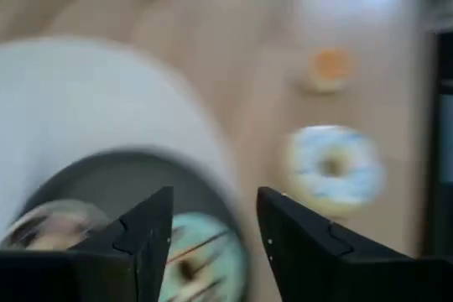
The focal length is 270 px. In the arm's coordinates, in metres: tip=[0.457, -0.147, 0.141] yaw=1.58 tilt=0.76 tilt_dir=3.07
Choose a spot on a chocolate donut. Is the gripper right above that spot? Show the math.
Chocolate donut: pixel (44, 231)
Where the gripper would land: (194, 232)
Error right in the image: about -0.104 m
Error up in the image: about 0.000 m
Image right, in the arm's axes = (cos(yaw), sin(yaw)) = (cos(1.58), sin(1.58)) = (-0.009, 1.000)
Image up, in the arm's axes = (-sin(yaw), cos(yaw)) = (-1.000, -0.009)
Move = error right * image right + error up * image up = -0.104 * (-0.009, 1.000) + 0.000 * (-1.000, -0.009) = (0.001, -0.104) m
Goal = tip + move = (0.457, -0.147) + (0.001, -0.104) = (0.458, -0.251) m
Distance to move = sqrt(0.001^2 + (-0.104)^2) = 0.104 m
Lined up (within 0.02 m)? 0.104 >= 0.02, so no
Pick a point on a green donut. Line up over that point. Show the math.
Green donut: pixel (200, 262)
Where the gripper would land: (194, 232)
Error right in the image: about 0.003 m
Error up in the image: about -0.019 m
Image right, in the arm's axes = (cos(yaw), sin(yaw)) = (cos(1.58), sin(1.58)) = (-0.009, 1.000)
Image up, in the arm's axes = (-sin(yaw), cos(yaw)) = (-1.000, -0.009)
Move = error right * image right + error up * image up = 0.003 * (-0.009, 1.000) + (-0.019) * (-1.000, -0.009) = (0.019, 0.003) m
Goal = tip + move = (0.457, -0.147) + (0.019, 0.003) = (0.476, -0.144) m
Distance to move = sqrt(0.019^2 + 0.003^2) = 0.019 m
Already lined up (within 0.02 m)? 0.019 < 0.02, so yes
